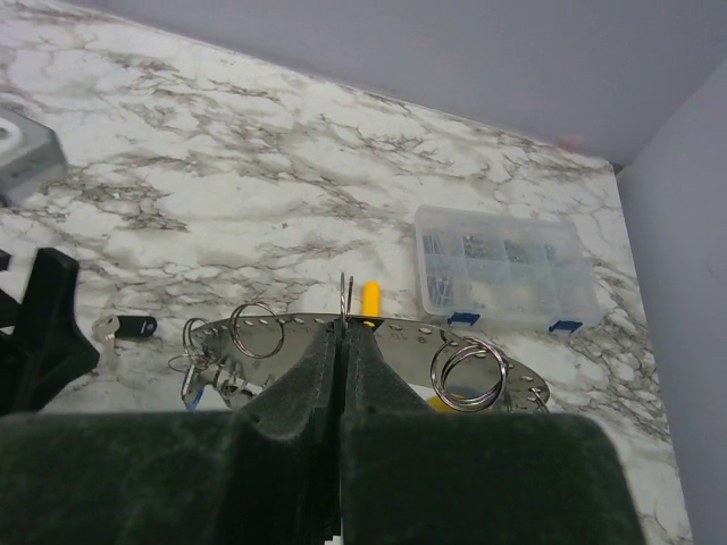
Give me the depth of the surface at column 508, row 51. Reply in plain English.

The surface at column 508, row 51 sits 60.6 cm from the camera.

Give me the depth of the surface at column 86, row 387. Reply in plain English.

The surface at column 86, row 387 sits 37.8 cm from the camera.

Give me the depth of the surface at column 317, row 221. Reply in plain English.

The surface at column 317, row 221 sits 52.3 cm from the camera.

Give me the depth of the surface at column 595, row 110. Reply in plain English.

The surface at column 595, row 110 sits 65.5 cm from the camera.

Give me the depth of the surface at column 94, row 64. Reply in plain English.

The surface at column 94, row 64 sits 58.5 cm from the camera.

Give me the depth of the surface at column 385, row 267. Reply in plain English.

The surface at column 385, row 267 sits 50.9 cm from the camera.

